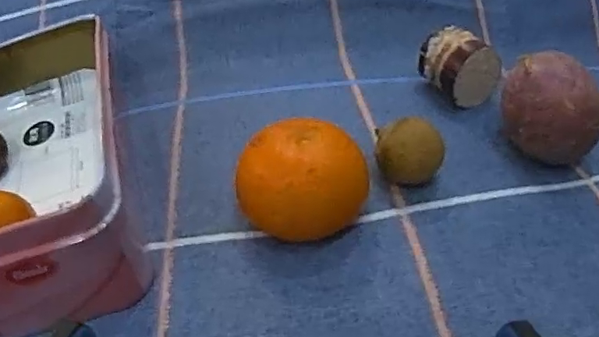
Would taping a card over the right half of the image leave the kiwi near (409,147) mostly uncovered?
no

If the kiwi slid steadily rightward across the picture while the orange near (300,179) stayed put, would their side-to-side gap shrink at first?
no

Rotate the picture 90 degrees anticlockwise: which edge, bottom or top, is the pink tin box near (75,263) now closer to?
bottom

